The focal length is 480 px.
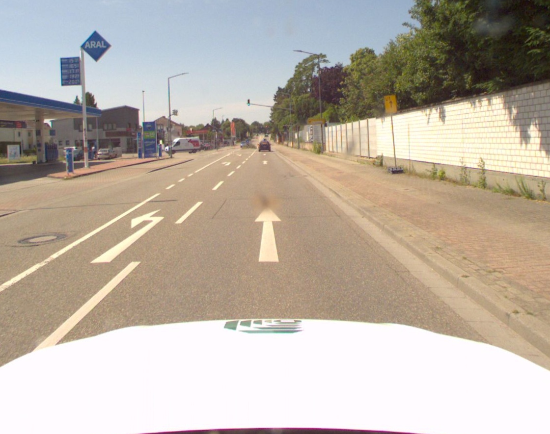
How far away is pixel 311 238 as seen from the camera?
24.3 ft

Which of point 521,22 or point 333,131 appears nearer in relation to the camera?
point 521,22

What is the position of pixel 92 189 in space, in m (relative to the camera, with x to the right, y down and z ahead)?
(-7.25, -1.10, 18.59)

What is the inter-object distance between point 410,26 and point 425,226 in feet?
27.5

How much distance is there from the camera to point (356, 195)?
11.9m

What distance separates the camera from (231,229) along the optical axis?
820 cm

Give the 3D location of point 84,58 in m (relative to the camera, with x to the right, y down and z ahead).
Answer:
(-12.74, -10.39, 29.98)

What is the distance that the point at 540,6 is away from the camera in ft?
26.7

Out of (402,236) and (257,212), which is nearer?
(402,236)

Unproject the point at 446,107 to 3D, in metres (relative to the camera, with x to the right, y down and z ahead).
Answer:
(4.86, -3.10, 13.50)

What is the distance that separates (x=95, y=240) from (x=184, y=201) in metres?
4.63

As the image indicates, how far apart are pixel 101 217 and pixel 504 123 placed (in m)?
9.00

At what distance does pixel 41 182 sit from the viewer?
73.8 feet

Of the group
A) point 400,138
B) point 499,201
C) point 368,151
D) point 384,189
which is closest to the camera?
point 499,201

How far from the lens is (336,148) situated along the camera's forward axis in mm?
35145

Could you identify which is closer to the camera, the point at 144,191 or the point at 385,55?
the point at 144,191

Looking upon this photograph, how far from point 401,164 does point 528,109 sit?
8.99 meters

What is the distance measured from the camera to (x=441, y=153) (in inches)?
563

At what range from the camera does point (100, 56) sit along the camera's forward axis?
29.9 metres

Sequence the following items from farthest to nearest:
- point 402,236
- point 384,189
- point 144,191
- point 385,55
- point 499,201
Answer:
1. point 385,55
2. point 144,191
3. point 384,189
4. point 499,201
5. point 402,236

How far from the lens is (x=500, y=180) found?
10.9m

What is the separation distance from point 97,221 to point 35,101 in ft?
86.1

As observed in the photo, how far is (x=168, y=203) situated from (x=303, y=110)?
4796 cm
